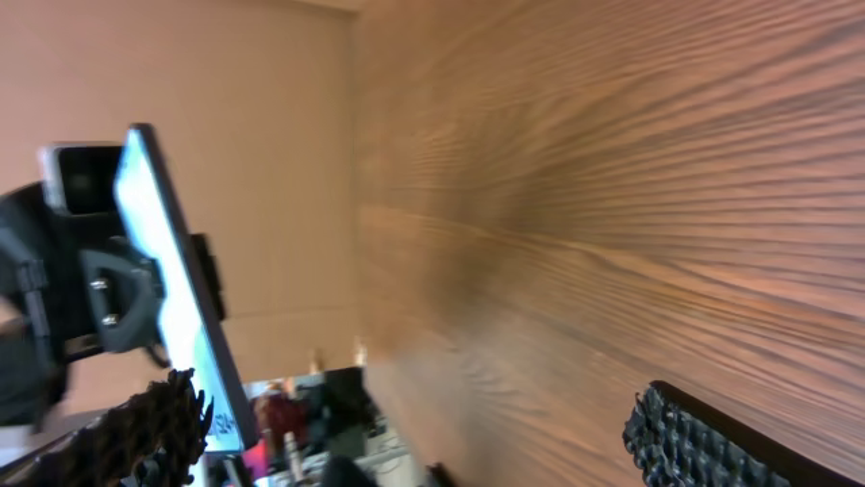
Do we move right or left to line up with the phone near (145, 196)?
Left.
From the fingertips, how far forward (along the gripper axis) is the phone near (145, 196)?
12.2 centimeters.
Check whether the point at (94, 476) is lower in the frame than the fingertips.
Yes.
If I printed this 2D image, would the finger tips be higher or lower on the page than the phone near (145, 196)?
Lower.
